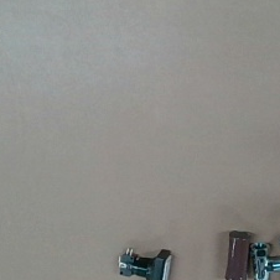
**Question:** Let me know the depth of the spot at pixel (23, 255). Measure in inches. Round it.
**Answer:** 26in

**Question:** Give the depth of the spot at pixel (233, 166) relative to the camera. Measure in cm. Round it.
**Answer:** 60cm

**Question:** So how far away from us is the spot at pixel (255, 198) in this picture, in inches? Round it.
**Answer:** 24in

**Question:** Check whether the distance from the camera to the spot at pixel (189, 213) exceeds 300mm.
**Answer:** yep

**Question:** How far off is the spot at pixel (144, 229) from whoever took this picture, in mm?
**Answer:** 626mm

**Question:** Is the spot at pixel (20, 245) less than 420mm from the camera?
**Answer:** nope

